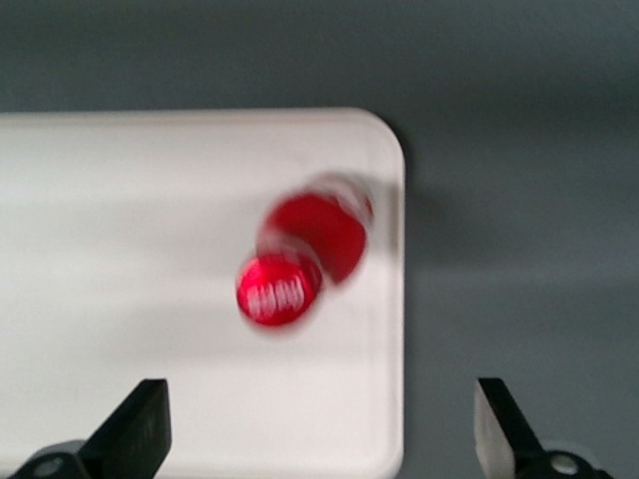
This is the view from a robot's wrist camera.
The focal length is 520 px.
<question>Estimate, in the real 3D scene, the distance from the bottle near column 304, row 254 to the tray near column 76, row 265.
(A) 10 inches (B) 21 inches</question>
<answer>A</answer>
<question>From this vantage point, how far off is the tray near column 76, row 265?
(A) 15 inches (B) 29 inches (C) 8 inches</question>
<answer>A</answer>
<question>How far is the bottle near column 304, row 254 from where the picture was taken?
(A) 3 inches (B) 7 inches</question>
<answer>B</answer>
